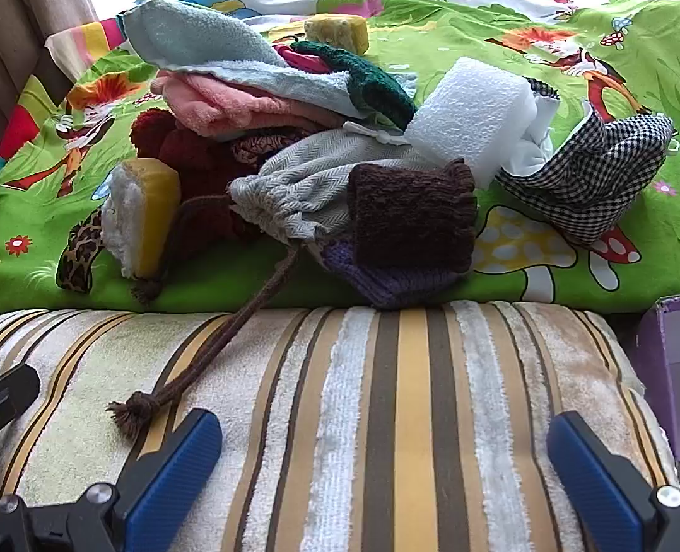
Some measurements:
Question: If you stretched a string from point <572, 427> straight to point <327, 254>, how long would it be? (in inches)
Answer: Roughly 4.8 inches.

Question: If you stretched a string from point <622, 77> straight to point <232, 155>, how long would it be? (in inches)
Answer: Roughly 16.3 inches.

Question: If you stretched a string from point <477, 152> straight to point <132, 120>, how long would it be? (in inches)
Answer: Roughly 15.8 inches.

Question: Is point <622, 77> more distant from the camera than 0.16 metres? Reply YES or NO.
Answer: YES.

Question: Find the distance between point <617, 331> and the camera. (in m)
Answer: Point <617, 331> sits about 0.178 metres away.

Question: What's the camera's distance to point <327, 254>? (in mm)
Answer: It's roughly 173 millimetres from the lens.

